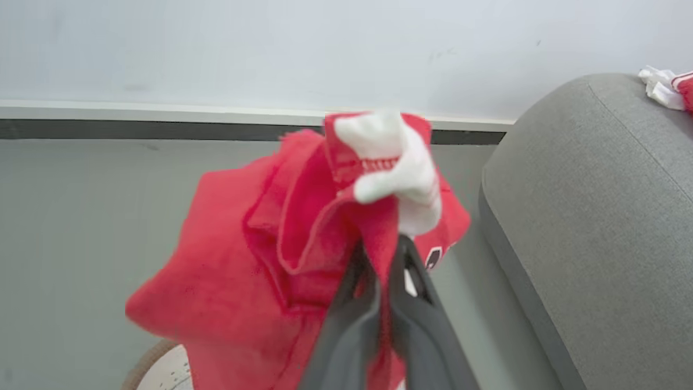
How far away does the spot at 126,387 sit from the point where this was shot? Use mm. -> 305 millimeters
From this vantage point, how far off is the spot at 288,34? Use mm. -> 608 millimeters
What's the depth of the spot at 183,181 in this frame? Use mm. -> 649 millimeters
